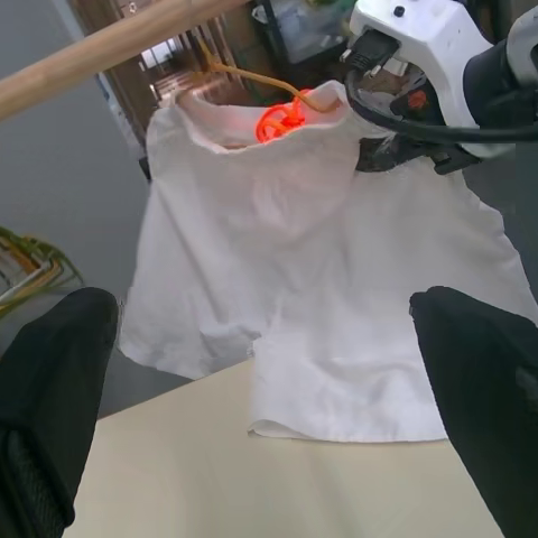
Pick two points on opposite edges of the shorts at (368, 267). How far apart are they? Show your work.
Actual size ≈ 35.2 cm
Endpoints: (141, 236), (530, 289)
Apparent size = √((530 - 141)² + (289 - 236)²) = 393 px
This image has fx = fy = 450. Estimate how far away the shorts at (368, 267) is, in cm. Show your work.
Depth = focal length × actual size / apparent size = 450 × 35.2 / 393 = 40.3 cm
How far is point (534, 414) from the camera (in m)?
0.06
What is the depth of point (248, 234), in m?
0.45
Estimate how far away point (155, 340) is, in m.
0.50
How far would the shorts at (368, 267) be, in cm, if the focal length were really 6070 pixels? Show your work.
Depth = focal length × actual size / apparent size = 6070 × 35.2 / 393 = 543.7 cm
